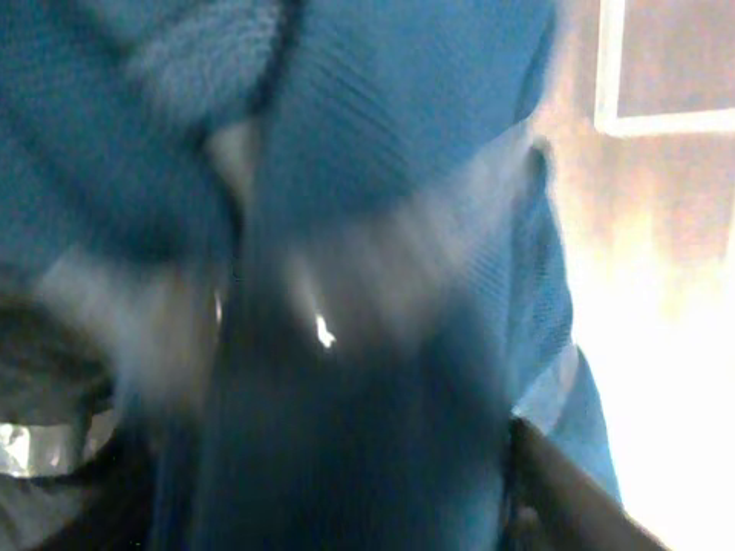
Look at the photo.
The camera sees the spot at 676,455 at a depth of 0.21 m.
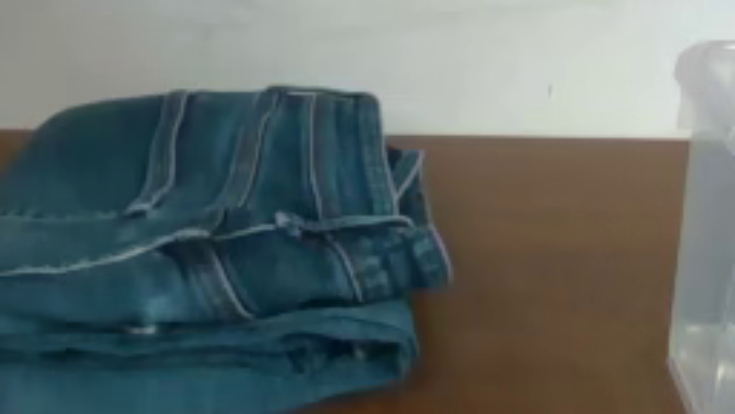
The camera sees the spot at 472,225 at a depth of 0.52 m.
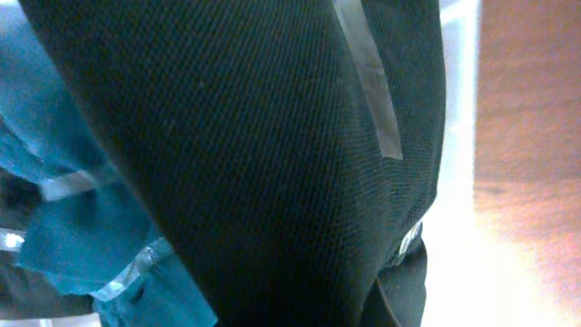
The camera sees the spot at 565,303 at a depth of 0.36 m.
